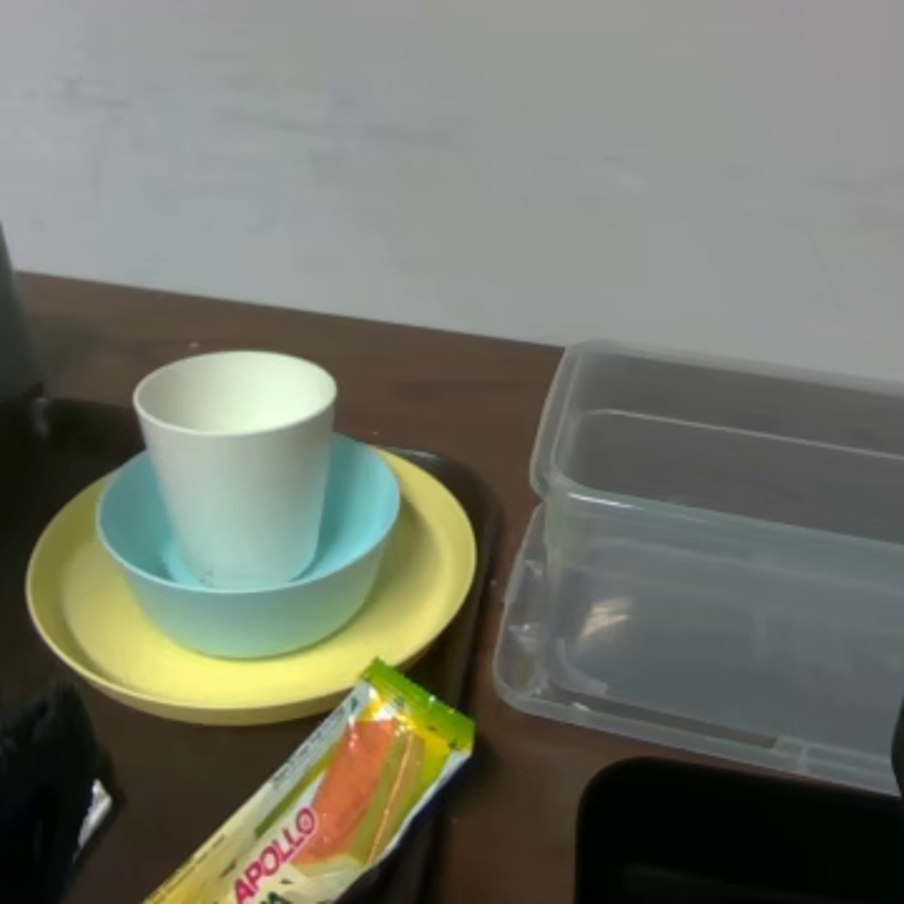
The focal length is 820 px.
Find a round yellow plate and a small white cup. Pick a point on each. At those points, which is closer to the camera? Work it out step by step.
Round yellow plate: at (187, 686), depth ≈ 30.1 cm
Small white cup: at (237, 405), depth ≈ 34.4 cm
Depths: 30.1 < 34.4
Answer: round yellow plate
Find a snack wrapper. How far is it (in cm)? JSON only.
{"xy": [315, 829], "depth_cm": 24.5}
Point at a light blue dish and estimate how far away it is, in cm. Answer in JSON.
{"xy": [224, 624], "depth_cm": 30.0}
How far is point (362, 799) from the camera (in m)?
0.252
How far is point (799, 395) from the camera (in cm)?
35.4
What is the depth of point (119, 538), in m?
0.314
